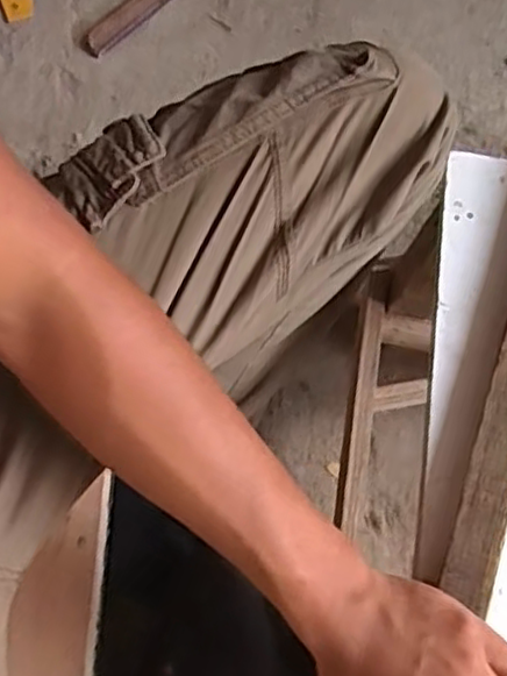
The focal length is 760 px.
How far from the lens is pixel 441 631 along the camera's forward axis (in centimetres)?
43.2

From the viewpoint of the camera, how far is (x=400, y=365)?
0.794 metres

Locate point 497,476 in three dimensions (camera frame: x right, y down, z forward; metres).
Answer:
(0.151, 0.085, 0.475)

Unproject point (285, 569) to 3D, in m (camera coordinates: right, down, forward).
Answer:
(0.018, 0.121, 0.421)

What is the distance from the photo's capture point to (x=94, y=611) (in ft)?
1.772

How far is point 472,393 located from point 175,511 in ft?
0.693

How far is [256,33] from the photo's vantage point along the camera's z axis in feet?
2.897

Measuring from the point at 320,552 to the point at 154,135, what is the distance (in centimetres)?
27.0

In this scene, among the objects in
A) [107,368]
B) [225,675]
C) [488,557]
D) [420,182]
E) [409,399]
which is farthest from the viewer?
[409,399]

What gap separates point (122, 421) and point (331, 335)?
0.458 meters

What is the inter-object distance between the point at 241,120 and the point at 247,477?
0.220 metres

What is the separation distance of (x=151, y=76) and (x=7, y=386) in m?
0.523

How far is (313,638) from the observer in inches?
16.97

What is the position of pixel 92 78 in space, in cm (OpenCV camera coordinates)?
(-18.7, -30.0, 86.7)

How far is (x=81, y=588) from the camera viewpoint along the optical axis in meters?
0.540

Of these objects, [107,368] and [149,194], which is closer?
[107,368]

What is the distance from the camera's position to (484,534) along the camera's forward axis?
0.467 m

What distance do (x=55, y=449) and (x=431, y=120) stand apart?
31.6 centimetres

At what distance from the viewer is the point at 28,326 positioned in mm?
364

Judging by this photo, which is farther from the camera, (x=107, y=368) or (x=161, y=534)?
(x=161, y=534)

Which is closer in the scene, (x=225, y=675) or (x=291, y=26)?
(x=225, y=675)

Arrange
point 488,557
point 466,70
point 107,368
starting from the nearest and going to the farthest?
point 107,368
point 488,557
point 466,70

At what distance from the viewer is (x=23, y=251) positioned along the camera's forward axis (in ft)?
1.110
